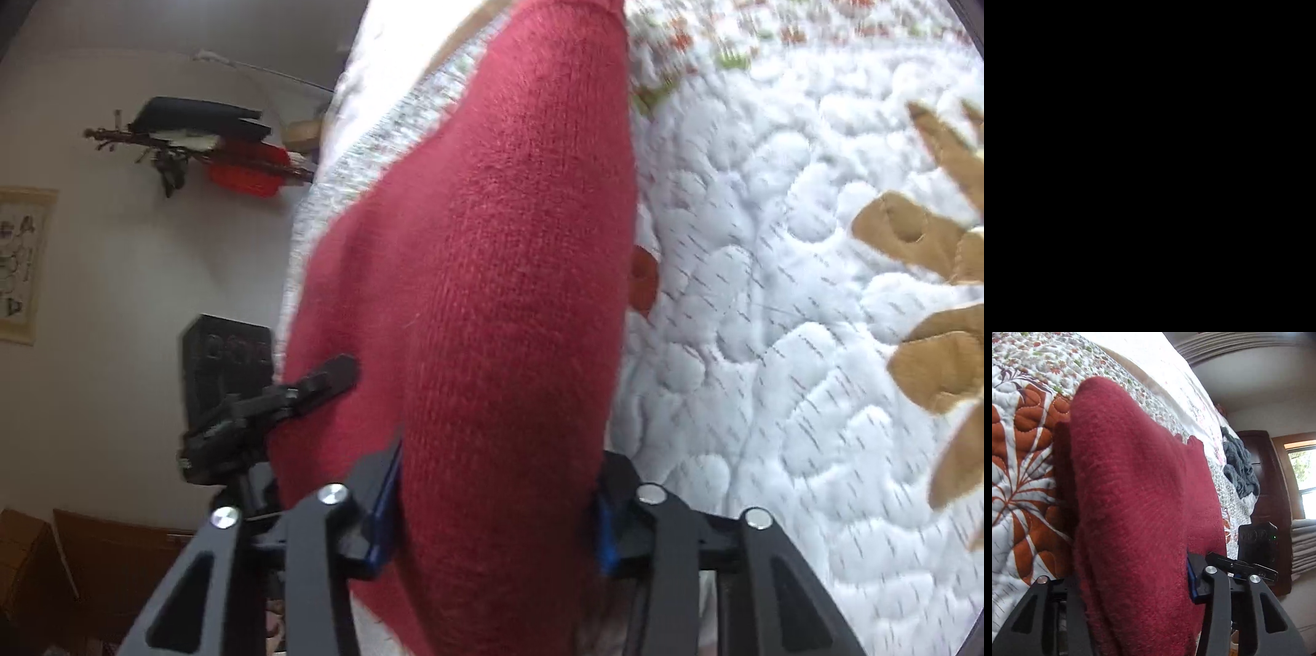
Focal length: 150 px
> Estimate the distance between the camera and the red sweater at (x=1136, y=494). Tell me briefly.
7.2cm or so.
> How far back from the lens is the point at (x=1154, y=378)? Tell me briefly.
Its depth is about 28.1cm.
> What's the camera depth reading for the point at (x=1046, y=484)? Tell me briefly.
The depth is 8.2cm.
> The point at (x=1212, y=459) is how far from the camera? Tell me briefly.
Roughly 54.8cm.
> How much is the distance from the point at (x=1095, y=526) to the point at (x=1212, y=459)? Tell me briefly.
About 56.7cm.
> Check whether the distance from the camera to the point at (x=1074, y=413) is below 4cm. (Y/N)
N.
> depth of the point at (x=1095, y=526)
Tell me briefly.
Close to 6.2cm.
